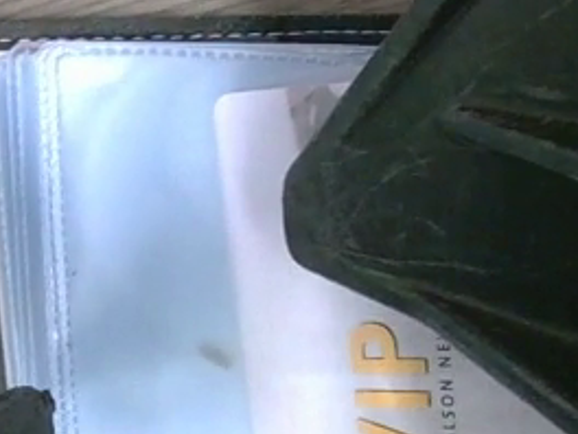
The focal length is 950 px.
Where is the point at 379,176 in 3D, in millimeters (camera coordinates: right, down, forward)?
(10, -4, 109)

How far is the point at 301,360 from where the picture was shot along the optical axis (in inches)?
5.93

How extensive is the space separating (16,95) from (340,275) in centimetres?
6.1

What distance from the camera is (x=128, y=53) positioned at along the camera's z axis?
0.145 m

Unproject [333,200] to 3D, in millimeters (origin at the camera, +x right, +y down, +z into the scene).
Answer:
(6, -2, 116)

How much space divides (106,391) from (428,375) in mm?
53

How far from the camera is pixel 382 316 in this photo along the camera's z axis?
14.7 cm

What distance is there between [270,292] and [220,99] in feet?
0.101

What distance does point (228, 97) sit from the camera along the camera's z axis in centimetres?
14.4

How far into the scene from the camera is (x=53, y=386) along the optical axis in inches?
6.12

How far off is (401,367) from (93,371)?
5.0 cm

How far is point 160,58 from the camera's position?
0.145 meters

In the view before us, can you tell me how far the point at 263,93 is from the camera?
14.3 cm

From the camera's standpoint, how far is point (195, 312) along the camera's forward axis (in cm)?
15.1

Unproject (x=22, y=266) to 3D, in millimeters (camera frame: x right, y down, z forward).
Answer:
(-42, 8, 153)

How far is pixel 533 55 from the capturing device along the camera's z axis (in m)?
0.089
